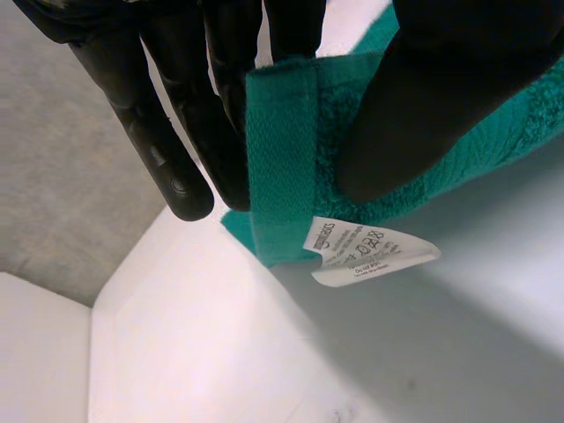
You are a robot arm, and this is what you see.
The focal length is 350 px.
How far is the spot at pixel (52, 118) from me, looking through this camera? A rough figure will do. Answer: 57 centimeters
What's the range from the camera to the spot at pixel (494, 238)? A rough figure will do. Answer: 20 centimeters
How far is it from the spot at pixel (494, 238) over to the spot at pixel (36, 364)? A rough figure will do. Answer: 56 centimeters
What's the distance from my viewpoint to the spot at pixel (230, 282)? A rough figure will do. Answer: 37 centimeters
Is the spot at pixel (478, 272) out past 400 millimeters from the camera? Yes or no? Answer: no
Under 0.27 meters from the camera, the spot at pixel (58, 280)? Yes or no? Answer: no
